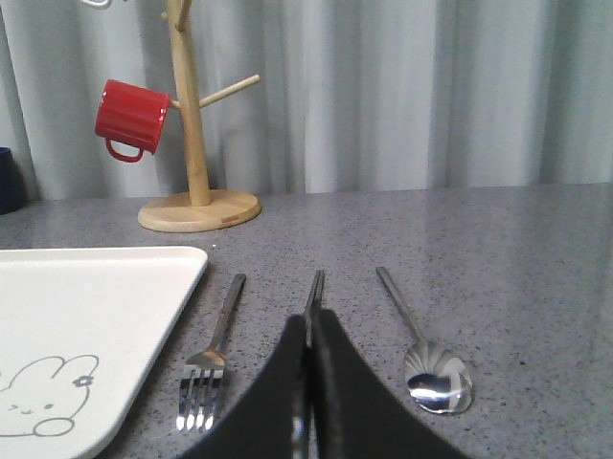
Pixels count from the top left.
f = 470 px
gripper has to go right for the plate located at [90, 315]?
No
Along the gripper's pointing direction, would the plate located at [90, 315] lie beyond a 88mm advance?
Yes
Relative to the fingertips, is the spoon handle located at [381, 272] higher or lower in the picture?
The spoon handle located at [381, 272] is higher in the picture.
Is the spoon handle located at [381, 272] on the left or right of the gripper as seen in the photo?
Should be right.
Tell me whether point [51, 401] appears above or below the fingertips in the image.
In the image, point [51, 401] is below the fingertips.
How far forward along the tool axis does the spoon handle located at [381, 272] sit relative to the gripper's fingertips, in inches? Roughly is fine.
11in forward.
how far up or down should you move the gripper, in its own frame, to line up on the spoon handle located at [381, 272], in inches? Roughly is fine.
It's 5in down.
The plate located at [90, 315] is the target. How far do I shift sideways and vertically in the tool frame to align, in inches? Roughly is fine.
Go 7in left and 5in down.
